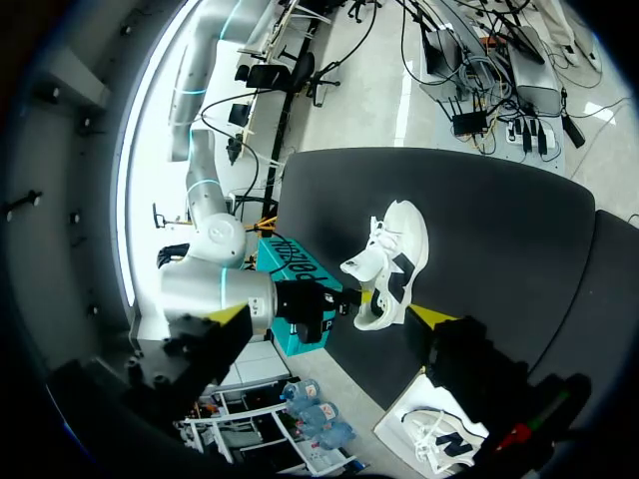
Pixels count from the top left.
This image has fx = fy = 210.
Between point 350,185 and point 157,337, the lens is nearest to point 350,185.
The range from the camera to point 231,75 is 2.2m.
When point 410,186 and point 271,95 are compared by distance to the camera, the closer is point 410,186.
